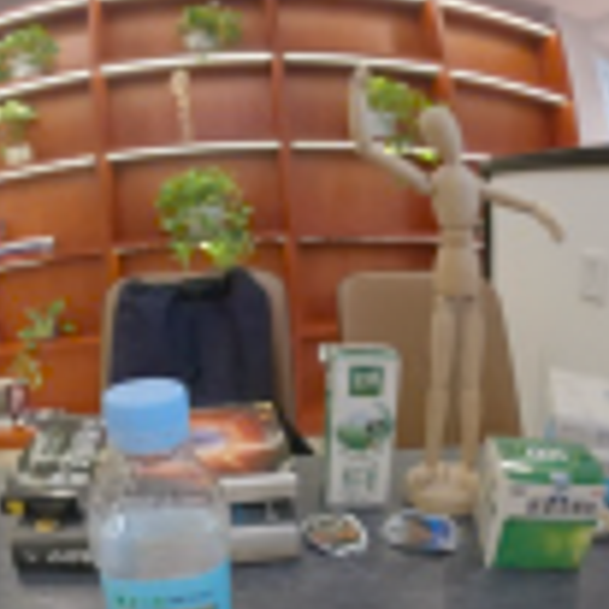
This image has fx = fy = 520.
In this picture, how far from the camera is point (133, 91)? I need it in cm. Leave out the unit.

221

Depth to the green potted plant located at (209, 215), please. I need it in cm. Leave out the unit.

214

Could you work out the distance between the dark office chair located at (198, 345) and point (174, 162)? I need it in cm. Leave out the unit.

156

